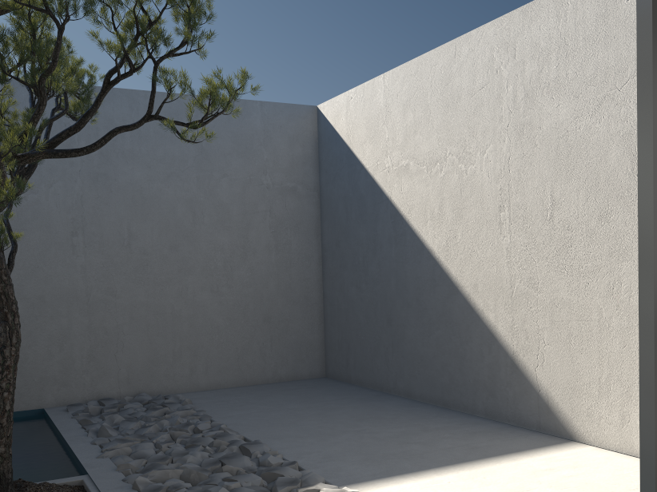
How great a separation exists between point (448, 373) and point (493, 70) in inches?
87.3

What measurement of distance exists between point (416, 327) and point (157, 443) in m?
2.31

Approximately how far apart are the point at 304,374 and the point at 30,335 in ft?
8.54

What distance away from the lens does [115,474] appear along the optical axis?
3837mm

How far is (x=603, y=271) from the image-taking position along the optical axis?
13.4 feet

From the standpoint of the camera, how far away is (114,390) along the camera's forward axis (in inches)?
244

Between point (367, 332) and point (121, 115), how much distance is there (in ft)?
9.56

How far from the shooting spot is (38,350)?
594cm

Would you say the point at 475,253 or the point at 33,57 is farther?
the point at 475,253

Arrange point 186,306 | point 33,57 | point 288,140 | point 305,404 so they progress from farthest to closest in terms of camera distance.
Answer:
point 288,140, point 186,306, point 305,404, point 33,57

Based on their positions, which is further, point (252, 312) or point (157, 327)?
point (252, 312)

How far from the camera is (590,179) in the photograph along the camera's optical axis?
13.7ft

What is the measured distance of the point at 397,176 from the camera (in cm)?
598

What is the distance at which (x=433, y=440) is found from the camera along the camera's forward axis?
4.38m

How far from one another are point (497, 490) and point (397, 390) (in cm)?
265

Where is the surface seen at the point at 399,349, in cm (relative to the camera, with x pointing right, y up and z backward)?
(60, -88, -597)

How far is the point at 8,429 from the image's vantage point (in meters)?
3.08

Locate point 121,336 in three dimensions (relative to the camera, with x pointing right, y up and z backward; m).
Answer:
(-1.84, -0.81, -6.26)

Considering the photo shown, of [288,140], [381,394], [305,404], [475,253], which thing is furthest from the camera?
[288,140]

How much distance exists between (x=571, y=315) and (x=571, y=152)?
983mm

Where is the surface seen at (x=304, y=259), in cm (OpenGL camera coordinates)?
(-24, -13, -714)

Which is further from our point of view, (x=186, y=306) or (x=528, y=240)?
(x=186, y=306)

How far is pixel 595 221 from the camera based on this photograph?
414 centimetres
